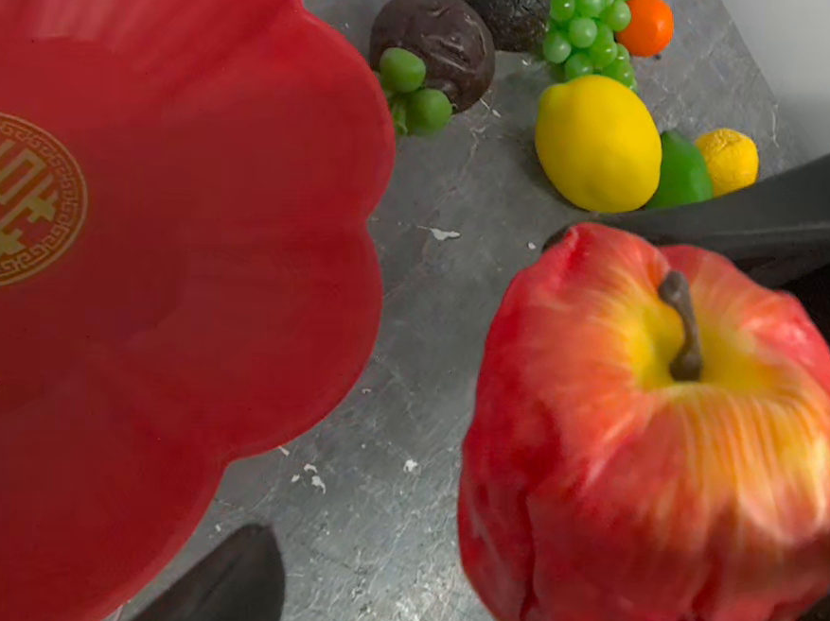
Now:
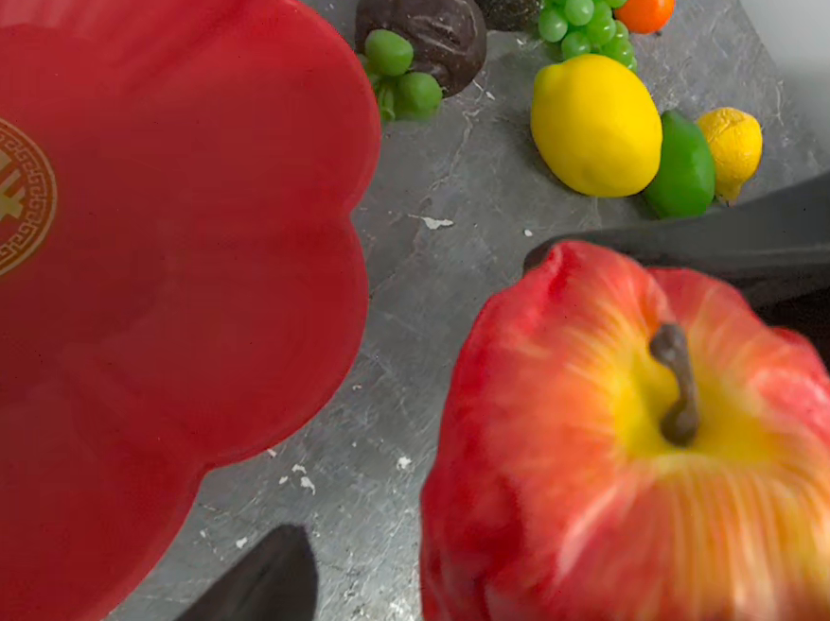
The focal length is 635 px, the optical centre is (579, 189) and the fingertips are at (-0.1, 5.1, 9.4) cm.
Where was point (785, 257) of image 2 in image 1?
[771, 236]
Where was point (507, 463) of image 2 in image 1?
[542, 391]
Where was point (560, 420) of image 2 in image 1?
[585, 356]
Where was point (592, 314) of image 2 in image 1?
[607, 277]
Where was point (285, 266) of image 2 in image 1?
[302, 267]
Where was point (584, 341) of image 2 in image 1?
[601, 298]
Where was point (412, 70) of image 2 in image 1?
[424, 87]
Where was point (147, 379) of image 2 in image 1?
[170, 375]
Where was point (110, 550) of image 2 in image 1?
[135, 538]
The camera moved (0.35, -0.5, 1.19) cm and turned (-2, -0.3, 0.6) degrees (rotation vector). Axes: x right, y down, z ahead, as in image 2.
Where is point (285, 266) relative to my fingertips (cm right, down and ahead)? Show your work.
Same point in image 1: (302, 267)
Lens distortion: small
Without the rotation = (302, 267) rotated by (2, 0.3, -0.6) degrees = (308, 247)
Parallax in x = 308 - 285 = 23 px
Pixels from centre = 308 - 579 = -271 px
Depth = (focal length * move right - pixels from centre * move ahead) / parallax = (635 * 0.35 - (-271) * 1.19) / 23 = (222.25 - (-322.49)) / 23 = 544.74 / 23 = 23.7 cm
Right of the camera ~ -11.0 cm
Down from the camera ~ 2.7 cm
From the fingertips = (right, down, depth) - fingertips = (-11.0, 2.7, 23.7) - (-0.1, 5.1, 9.4) = (-10.9, -2.4, 14.3) cm
Would closing now pinch that exact spot? no
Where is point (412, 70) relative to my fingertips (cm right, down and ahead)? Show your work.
Same point in image 1: (424, 87)
Lens distortion: small, but non-square pixels can throw off triangulation
Estimated depth ~ 28.7 cm
Right of the camera ~ -7.6 cm
Down from the camera ~ -5.1 cm
From the fingertips = (right, down, depth) - fingertips = (-7.6, -5.1, 28.7) - (-0.1, 5.1, 9.4) = (-7.5, -10.2, 19.3) cm
Would closing now pinch that exact spot? no
